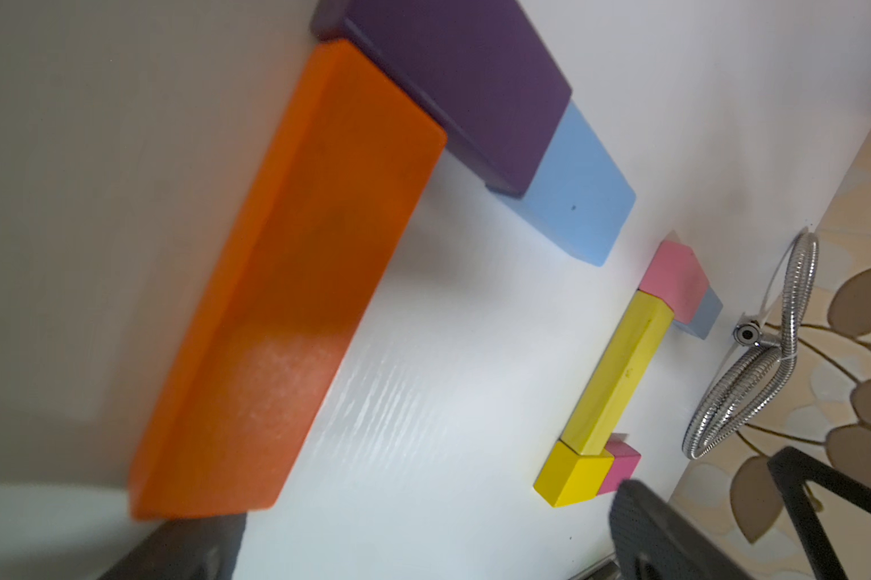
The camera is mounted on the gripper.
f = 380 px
Operator: Determine if the end effector, advanced 12 centimetres along its pointing direction, would still be short of the light blue block at (576, 192). (yes/no)
Robot: no
Operator: To center the orange block at (291, 297) on the gripper's axis, what sideways and vertical motion is required, in centimeters?
Robot: Go 2.7 centimetres left and 5.2 centimetres up.
Operator: If I'm looking through this camera, how far away is the purple block at (450, 56), in centimeters?
Robot: 7.5 centimetres, roughly.
Operator: Is the closest approach of the TCP's axis to the light blue block at (576, 192) within 4.2 centimetres? (yes/no)
Robot: no
Operator: What left-right shift would put the TCP in line with the purple block at (450, 56), in centimeters?
Robot: My estimate is 0.4 centimetres right.
Operator: Depth to the orange block at (291, 297), please. Answer in centimeters.
Robot: The depth is 7.4 centimetres.
